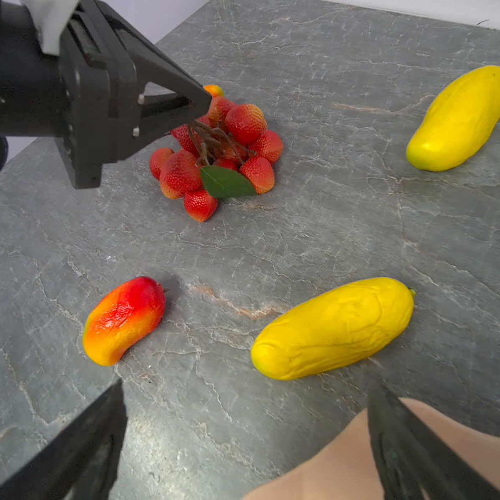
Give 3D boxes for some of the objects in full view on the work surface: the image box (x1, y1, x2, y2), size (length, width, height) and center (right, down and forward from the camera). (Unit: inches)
red and yellow mango: [83, 276, 165, 366], [3.1, 1.5, 1.8], [-4.2, 2.4, 10.0] in

